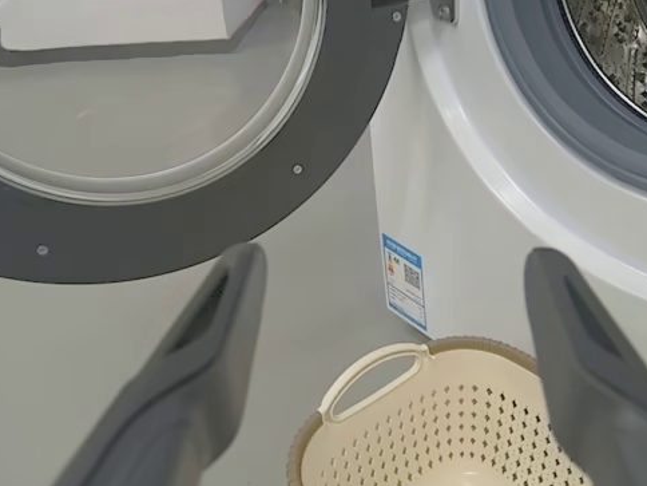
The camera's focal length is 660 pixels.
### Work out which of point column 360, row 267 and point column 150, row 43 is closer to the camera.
point column 150, row 43

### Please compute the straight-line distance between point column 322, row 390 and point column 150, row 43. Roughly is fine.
431 millimeters

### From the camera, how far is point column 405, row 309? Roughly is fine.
750 millimeters

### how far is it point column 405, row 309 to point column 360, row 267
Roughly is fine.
142 millimeters

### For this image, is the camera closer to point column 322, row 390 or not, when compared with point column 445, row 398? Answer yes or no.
no

